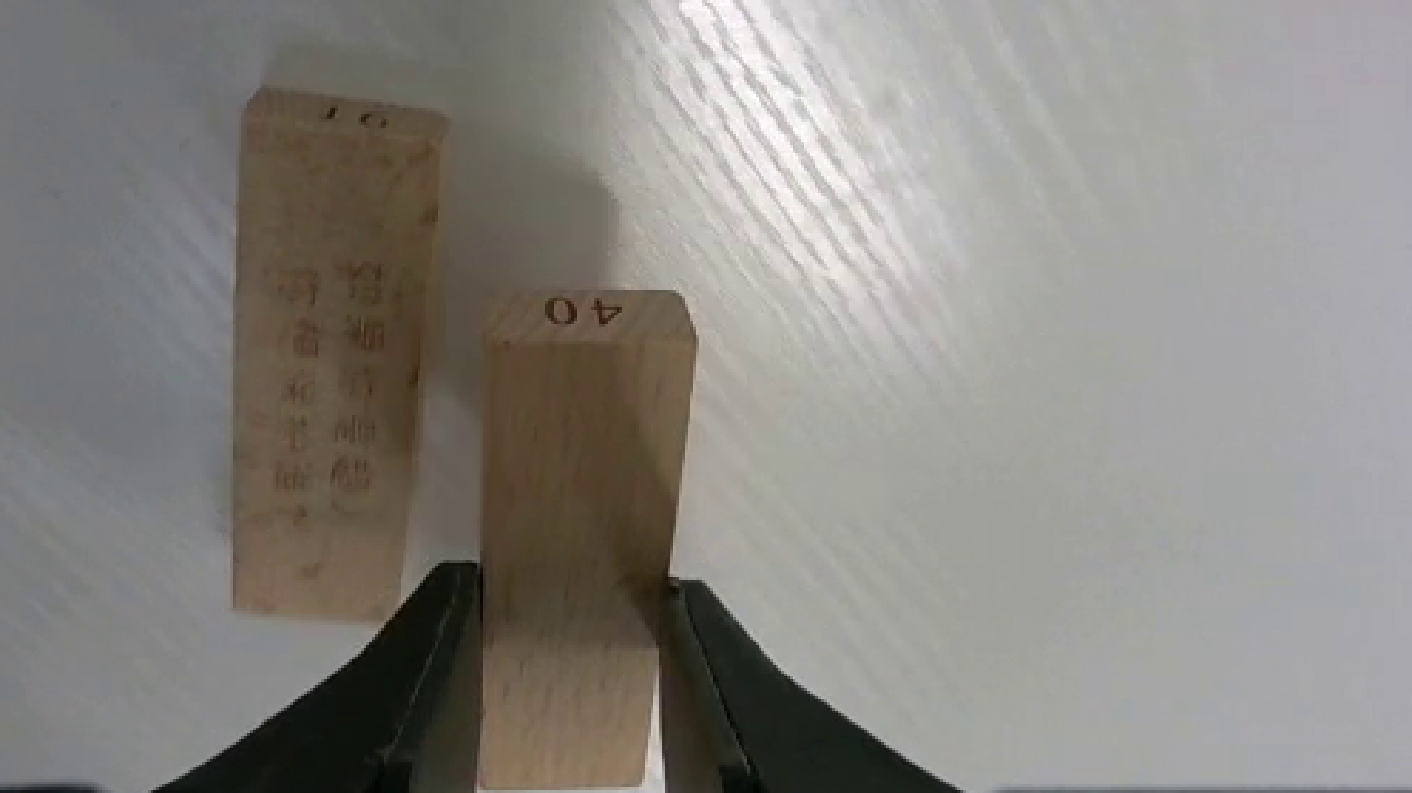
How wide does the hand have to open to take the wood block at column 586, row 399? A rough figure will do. 0.02 m
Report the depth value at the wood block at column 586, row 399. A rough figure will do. 0.13 m
